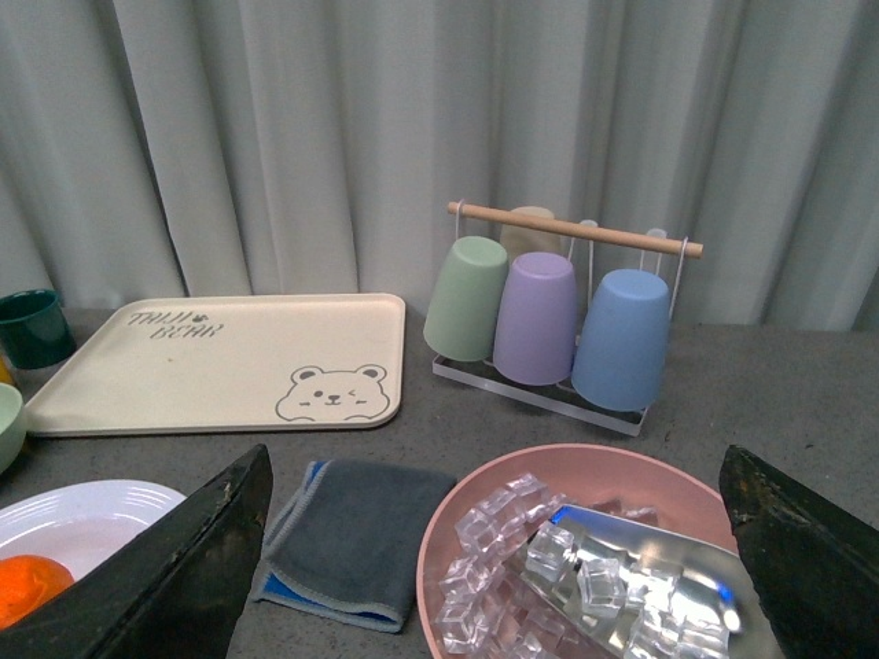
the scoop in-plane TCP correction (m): 0.106 to the right, 0.194 down
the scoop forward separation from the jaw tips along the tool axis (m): 0.121
